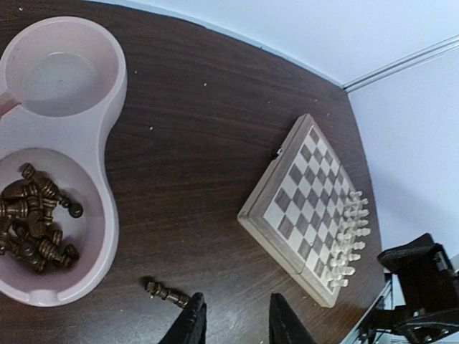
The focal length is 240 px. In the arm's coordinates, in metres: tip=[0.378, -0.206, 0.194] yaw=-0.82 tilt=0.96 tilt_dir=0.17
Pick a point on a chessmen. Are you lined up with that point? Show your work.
Chessmen: pixel (31, 238)
Spot straight below the gripper: (133, 270)
Gap right in the picture ≈ -0.109 m
Gap up in the picture ≈ 0.020 m
Picture right, in the arm's axes = (cos(yaw), sin(yaw)) = (cos(-0.82), sin(-0.82)) = (0.682, -0.731)
Picture up, in the arm's axes = (-sin(yaw), cos(yaw)) = (0.731, 0.682)
Move = gap right × picture right + gap up × picture up = -0.109 × (0.682, -0.731) + 0.020 × (0.731, 0.682) = (-0.060, 0.093) m
Goal = tip + move = (0.378, -0.206) + (-0.060, 0.093) = (0.318, -0.113) m
Length of the move = √((-0.060)² + 0.093²) = 0.111 m
Lined up (within 0.02 m)? 0.111 ≥ 0.02, so no
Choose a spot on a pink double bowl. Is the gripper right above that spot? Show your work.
Pink double bowl: pixel (64, 79)
Spot straight below the gripper: (133, 270)
Gap right in the picture ≈ -0.121 m
Gap up in the picture ≈ 0.195 m
Picture right, in the arm's axes = (cos(yaw), sin(yaw)) = (cos(-0.82), sin(-0.82)) = (0.682, -0.731)
Picture up, in the arm's axes = (-sin(yaw), cos(yaw)) = (0.731, 0.682)
Move = gap right × picture right + gap up × picture up = -0.121 × (0.682, -0.731) + 0.195 × (0.731, 0.682) = (0.060, 0.221) m
Goal = tip + move = (0.378, -0.206) + (0.060, 0.221) = (0.438, 0.015) m
Length of the move = √(0.060² + 0.221²) = 0.229 m
Lined up (within 0.02 m)? 0.229 ≥ 0.02, so no
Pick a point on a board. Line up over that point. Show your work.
Board: pixel (295, 208)
Spot straight below the gripper: (133, 270)
Gap right in the picture ≈ 0.244 m
Gap up in the picture ≈ 0.100 m
Picture right, in the arm's axes = (cos(yaw), sin(yaw)) = (cos(-0.82), sin(-0.82)) = (0.682, -0.731)
Picture up, in the arm's axes = (-sin(yaw), cos(yaw)) = (0.731, 0.682)
Move = gap right × picture right + gap up × picture up = 0.244 × (0.682, -0.731) + 0.100 × (0.731, 0.682) = (0.240, -0.110) m
Goal = tip + move = (0.378, -0.206) + (0.240, -0.110) = (0.618, -0.316) m
Length of the move = √(0.240² + (-0.110)²) = 0.264 m
Lined up before the move (within 0.02 m)? 0.264 ≥ 0.02, so no
